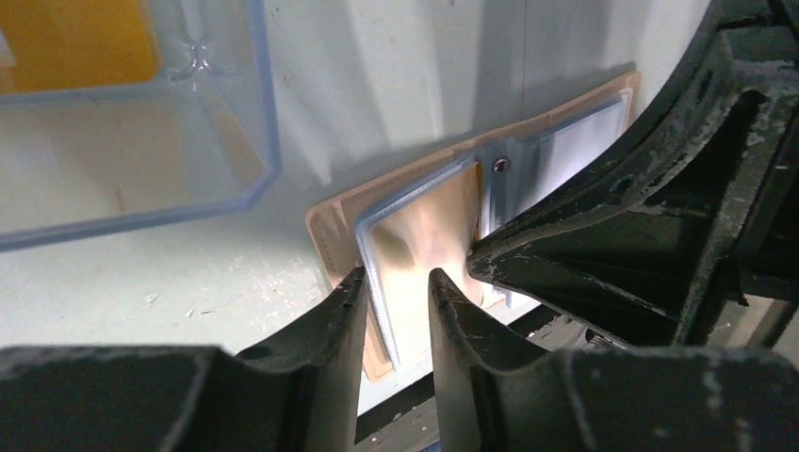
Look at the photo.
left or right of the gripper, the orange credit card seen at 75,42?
left

